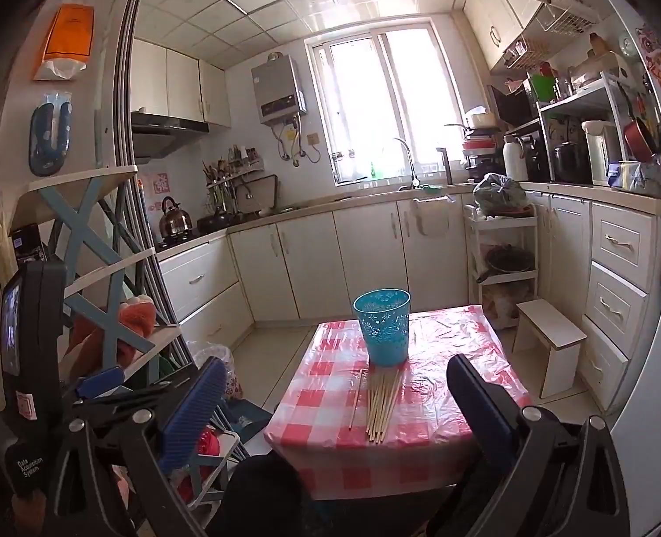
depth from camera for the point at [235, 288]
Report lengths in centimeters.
The depth is 177.6 centimeters.
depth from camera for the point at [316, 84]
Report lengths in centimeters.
The depth is 181.5 centimeters.
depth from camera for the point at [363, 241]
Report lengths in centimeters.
The depth is 156.3 centimeters.
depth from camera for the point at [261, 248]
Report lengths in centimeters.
The depth is 173.3 centimeters.
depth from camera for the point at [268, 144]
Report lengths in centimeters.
The depth is 202.6 centimeters.
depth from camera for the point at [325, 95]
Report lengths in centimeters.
The depth is 188.0 centimeters.
